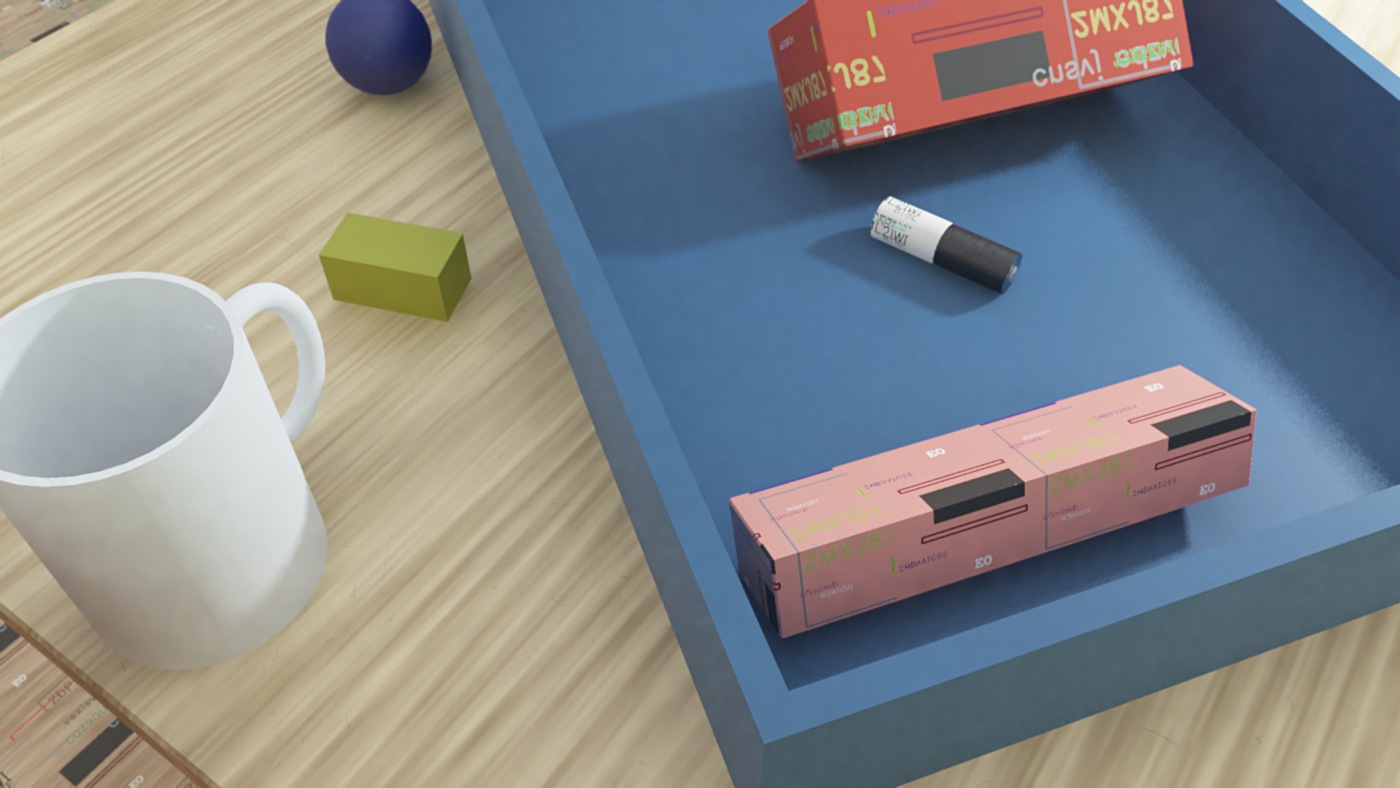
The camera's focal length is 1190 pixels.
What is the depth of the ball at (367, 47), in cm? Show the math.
Real span ≈ 5.4 cm
Edge pixels: (326, 47), (431, 47)
Span in the image = 431 - 326 = 105 px
Distance from the camera = focal length · real span / span in the image = 1190 · 5.4 / 105 = 61.2 cm
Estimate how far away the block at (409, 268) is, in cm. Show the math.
Real span ≈ 6.8 cm
Edge pixels: (320, 252), (470, 280)
Span in the image = √((470 - 320)² + (280 - 252)²) = 153 px
Distance from the camera = focal length · real span / span in the image = 1190 · 6.8 / 153 = 52.9 cm
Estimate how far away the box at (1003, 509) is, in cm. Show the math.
Real span ≈ 5.5 cm
Edge pixels: (978, 425), (1018, 560)
Span in the image = √((1018 - 978)² + (560 - 425)²) = 141 px
Distance from the camera = focal length · real span / span in the image = 1190 · 5.5 / 141 = 46.4 cm
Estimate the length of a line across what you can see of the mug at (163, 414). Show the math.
Real span ≈ 14.3 cm
Edge pixels: (163, 273), (163, 668)
Span in the image = 668 - 273 = 395 px
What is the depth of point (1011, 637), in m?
0.362
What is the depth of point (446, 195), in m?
0.610
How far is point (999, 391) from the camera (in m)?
0.521
